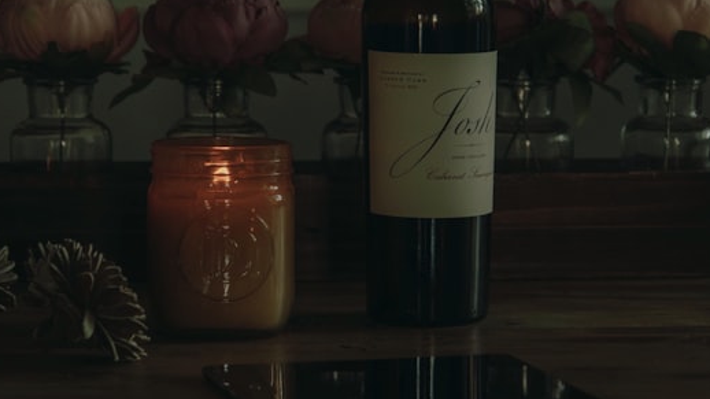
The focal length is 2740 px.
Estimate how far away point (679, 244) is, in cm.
183.0
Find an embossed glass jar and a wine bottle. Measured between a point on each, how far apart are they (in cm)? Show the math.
Embossed glass jar: pixel (221, 235), depth: about 158.4 cm
Wine bottle: pixel (428, 107), depth: about 161.5 cm
Gap across the image: about 14.2 cm
Depth gap = 161.5 - 158.4 = 3.1 cm
Straight-line distance = sqrt(gap across the image^2 + depth gap^2) = sqrt(14.2^2 + 3.1^2) = 14.5 cm
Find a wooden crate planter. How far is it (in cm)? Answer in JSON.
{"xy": [522, 218], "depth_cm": 181.7}
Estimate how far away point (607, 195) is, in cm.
182.6
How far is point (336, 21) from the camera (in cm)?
181.1
